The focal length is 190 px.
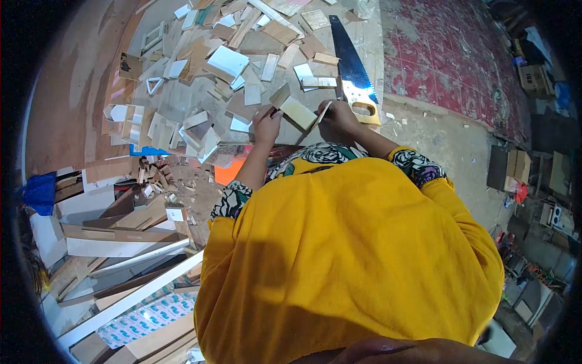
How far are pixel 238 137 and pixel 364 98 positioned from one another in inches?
15.25

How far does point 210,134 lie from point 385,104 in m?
1.172

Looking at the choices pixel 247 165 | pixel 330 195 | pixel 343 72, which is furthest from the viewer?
pixel 343 72

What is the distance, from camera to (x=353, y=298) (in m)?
0.137

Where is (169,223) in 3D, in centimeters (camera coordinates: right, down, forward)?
(-113.5, 30.4, 129.2)

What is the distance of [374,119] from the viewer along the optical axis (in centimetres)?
48.8

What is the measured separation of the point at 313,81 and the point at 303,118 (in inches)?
4.66

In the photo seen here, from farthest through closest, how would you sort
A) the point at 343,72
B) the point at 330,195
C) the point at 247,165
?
the point at 343,72
the point at 247,165
the point at 330,195

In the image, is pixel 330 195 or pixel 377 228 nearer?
pixel 377 228

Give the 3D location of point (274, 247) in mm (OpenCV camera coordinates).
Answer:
(-30, 65, 199)

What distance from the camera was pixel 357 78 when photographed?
466 millimetres

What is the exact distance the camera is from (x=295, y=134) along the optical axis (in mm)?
521

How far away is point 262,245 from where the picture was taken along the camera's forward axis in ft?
0.677

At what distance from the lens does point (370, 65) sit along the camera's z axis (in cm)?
46.1

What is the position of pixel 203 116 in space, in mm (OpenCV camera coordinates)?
(-291, -212, 470)

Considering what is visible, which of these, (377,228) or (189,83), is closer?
(377,228)

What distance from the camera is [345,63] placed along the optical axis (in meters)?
0.456

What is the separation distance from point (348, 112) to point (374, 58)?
0.253 metres

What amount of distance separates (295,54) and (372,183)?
18.50 inches

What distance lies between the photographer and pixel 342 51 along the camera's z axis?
0.448 metres

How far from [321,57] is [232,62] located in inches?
10.59

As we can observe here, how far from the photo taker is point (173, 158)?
1.297 metres
